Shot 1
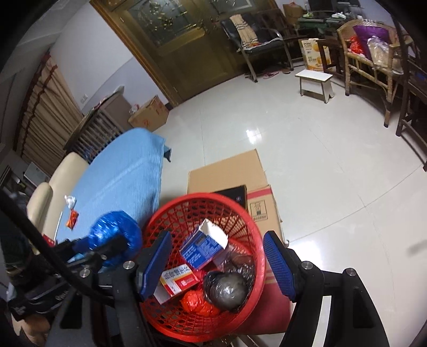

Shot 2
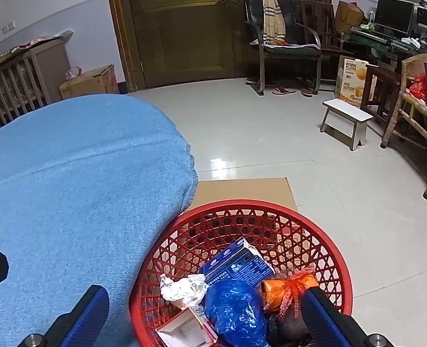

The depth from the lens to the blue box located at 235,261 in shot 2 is 31.9 centimeters.
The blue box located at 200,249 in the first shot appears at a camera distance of 29.5 centimeters.
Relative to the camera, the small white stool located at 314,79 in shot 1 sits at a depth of 93.4 centimeters.
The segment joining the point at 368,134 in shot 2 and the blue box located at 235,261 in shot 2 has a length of 178.7 centimeters.
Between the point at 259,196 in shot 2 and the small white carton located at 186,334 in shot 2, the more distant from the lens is the point at 259,196 in shot 2.
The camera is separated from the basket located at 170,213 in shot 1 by 30.8 centimeters.
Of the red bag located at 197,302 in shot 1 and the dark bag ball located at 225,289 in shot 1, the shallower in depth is the dark bag ball.
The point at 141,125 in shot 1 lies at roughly 209.6 centimeters from the camera.
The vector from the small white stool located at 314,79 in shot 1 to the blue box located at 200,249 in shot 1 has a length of 144.9 centimeters.
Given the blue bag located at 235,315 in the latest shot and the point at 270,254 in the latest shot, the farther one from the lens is the point at 270,254 in the latest shot.
